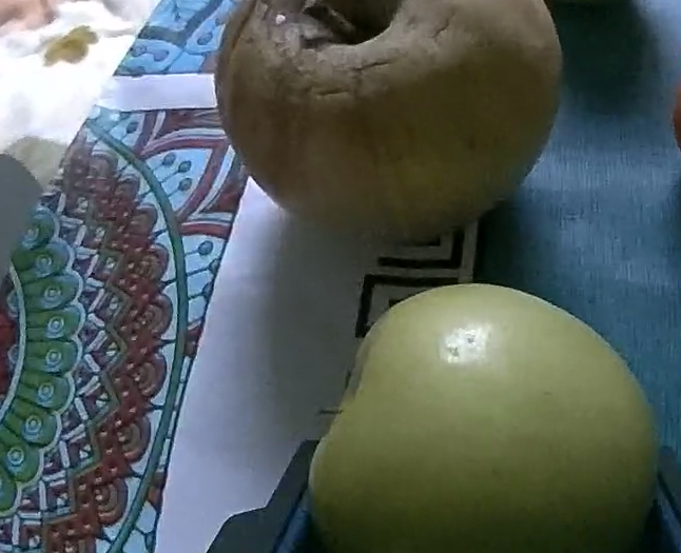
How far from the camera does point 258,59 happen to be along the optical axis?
116 millimetres

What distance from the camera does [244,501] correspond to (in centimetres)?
12.9

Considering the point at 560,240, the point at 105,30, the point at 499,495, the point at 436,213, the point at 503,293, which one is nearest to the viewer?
the point at 499,495

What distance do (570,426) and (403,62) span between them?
2.62 inches

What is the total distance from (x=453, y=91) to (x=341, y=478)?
6.6 centimetres

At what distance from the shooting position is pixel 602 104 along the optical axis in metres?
0.16

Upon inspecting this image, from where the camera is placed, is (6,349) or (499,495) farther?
(6,349)

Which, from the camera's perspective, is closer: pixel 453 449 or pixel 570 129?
pixel 453 449

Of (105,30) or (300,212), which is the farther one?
(105,30)

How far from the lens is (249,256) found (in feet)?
0.52

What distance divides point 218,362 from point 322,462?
67 millimetres

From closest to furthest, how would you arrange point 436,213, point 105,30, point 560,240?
point 436,213 < point 560,240 < point 105,30

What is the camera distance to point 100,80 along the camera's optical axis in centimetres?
51.3

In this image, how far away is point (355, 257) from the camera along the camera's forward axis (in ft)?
0.50

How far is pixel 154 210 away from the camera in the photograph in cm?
17.4

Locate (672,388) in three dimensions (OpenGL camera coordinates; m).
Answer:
(0.068, -0.023, -0.120)

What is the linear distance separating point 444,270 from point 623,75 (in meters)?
0.08

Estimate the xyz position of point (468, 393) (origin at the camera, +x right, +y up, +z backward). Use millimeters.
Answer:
(15, -14, -75)

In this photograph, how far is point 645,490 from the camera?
7.9 centimetres

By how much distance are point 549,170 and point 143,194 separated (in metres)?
0.11

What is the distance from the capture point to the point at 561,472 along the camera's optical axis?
71 mm

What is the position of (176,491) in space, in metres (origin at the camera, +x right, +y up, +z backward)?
(-0.037, -0.046, -0.133)

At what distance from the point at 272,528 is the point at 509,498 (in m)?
0.04
